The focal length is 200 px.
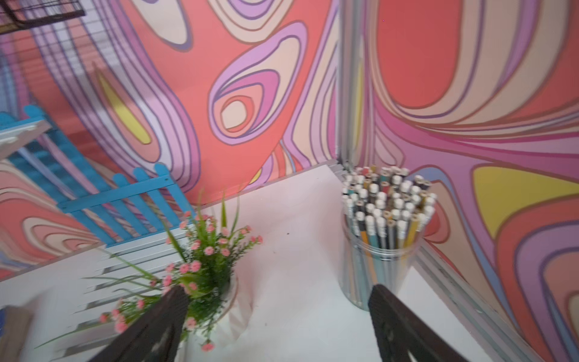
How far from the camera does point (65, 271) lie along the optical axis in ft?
1.487

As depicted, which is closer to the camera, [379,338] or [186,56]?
[379,338]

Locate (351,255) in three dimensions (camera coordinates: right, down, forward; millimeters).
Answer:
(85, 82, 238)

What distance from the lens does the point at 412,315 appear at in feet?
0.236

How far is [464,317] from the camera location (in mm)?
285

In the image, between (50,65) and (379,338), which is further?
(50,65)

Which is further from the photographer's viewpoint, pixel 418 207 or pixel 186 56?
pixel 186 56

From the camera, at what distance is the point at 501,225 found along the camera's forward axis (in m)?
0.245

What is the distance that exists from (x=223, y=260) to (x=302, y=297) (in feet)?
0.497

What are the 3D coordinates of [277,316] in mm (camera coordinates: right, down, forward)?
(-3, 194, 310)

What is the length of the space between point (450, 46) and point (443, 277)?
1.041ft

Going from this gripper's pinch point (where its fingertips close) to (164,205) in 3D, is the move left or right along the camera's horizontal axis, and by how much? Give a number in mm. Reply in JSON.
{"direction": "left", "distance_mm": 239}

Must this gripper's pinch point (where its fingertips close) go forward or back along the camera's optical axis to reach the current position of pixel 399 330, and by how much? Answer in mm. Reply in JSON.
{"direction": "back", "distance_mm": 22}

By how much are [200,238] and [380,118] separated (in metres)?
0.388

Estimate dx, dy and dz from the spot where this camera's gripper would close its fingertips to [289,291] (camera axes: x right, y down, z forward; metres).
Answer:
(0.015, 0.119, 0.236)

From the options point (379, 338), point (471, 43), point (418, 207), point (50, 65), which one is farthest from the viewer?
point (50, 65)

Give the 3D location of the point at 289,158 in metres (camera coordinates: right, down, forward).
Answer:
(0.028, -0.056, 0.548)

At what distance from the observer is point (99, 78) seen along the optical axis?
0.360m

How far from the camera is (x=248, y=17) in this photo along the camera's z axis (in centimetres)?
37.0

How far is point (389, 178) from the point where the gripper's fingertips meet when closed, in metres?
0.168

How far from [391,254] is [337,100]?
0.397m

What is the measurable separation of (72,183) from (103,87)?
17.2 cm

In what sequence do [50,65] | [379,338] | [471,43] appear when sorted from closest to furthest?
[379,338], [471,43], [50,65]

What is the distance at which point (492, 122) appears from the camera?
221 millimetres

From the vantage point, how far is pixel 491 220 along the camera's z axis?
0.254 m

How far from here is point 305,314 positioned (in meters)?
0.303

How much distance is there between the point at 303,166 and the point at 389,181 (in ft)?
1.211
